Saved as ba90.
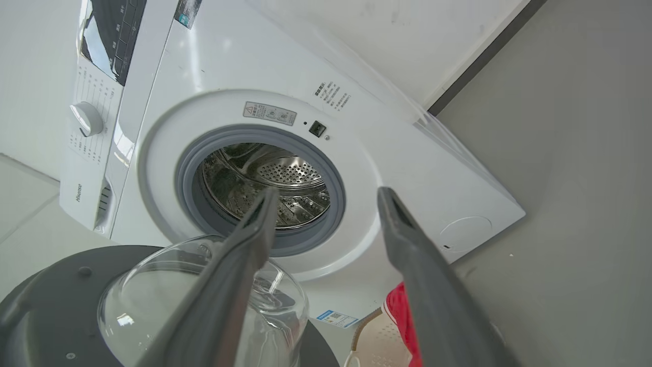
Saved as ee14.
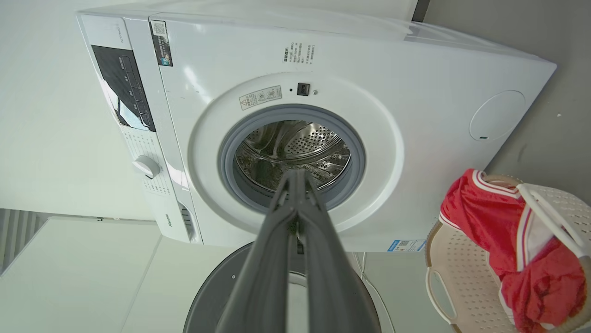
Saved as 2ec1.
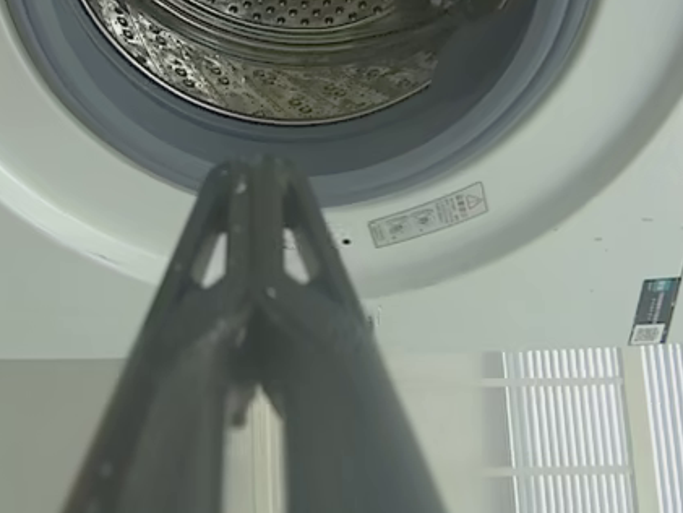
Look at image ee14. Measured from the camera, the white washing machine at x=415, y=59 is 37.3 centimeters away.
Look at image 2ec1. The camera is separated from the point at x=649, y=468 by 235.5 centimeters.
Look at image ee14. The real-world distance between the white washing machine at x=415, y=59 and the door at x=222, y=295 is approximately 65.3 centimeters.
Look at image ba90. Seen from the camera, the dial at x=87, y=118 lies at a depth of 39.9 centimeters.
